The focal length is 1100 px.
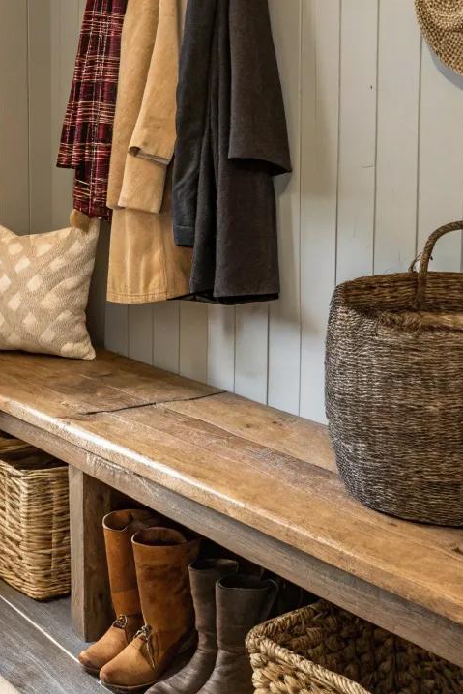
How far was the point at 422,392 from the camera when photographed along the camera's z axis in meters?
1.65

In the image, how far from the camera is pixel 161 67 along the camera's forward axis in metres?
2.58

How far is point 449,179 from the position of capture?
83.2 inches

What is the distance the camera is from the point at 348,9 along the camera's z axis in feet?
7.52

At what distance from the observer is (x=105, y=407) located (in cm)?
254

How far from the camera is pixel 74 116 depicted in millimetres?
2936

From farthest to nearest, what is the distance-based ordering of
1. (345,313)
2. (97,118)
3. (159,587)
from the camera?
1. (97,118)
2. (159,587)
3. (345,313)

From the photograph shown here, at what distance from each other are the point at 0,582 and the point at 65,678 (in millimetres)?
525

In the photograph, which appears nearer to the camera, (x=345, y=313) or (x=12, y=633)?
(x=345, y=313)

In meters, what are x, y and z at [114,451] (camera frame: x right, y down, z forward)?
(-0.23, 0.21, 2.22)

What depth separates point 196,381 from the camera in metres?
2.87

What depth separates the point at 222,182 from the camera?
238 cm

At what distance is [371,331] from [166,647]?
90cm

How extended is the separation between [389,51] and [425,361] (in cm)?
84

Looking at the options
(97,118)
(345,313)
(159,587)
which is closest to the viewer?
(345,313)

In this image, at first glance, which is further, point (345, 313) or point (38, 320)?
point (38, 320)

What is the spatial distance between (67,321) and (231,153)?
885 millimetres

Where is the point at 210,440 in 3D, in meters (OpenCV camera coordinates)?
(-0.04, 0.19, 2.27)

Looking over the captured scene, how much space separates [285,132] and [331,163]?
0.13 m

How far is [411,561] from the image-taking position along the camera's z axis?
1602 mm

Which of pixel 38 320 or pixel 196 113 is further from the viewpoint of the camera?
pixel 38 320

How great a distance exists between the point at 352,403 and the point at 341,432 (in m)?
0.08

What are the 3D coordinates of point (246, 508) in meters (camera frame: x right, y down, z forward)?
(0.03, 0.27, 1.86)
